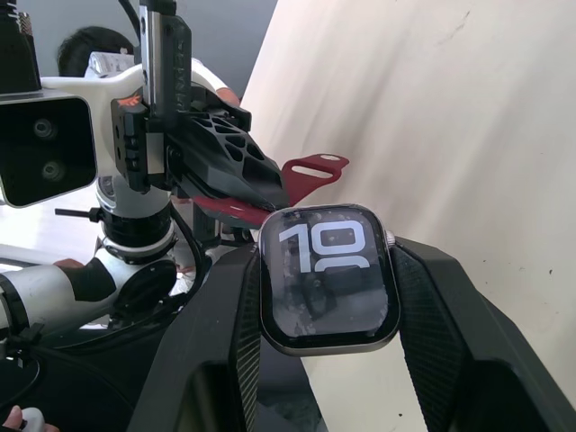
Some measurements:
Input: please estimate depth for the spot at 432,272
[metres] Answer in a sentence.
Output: The spot at 432,272 appears at a camera distance of 0.073 m.
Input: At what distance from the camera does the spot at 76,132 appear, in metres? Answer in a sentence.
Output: In camera coordinates, the spot at 76,132 has a depth of 0.140 m.
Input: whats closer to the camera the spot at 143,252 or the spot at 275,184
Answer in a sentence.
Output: In the comparison between the spot at 143,252 and the spot at 275,184, the closer to the camera is the spot at 275,184.
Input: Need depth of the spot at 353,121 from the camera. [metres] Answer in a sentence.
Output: The spot at 353,121 sits 0.289 m from the camera.
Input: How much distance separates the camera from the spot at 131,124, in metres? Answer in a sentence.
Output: The distance between the lens and the spot at 131,124 is 0.148 m.
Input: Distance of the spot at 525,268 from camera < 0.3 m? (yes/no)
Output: Yes.
